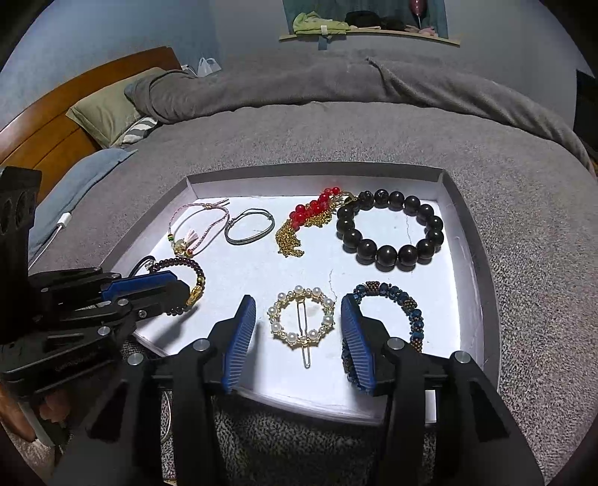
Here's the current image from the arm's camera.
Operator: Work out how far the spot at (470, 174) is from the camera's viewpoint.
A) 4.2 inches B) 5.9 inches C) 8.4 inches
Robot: C
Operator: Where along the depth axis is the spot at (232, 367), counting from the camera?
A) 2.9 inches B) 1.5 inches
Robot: A
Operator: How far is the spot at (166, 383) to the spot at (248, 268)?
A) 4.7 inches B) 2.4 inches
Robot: A
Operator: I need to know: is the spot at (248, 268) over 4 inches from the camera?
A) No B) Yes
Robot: B
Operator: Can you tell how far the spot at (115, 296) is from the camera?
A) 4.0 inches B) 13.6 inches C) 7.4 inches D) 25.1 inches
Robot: A
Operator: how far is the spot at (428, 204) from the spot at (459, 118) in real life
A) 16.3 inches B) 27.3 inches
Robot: A
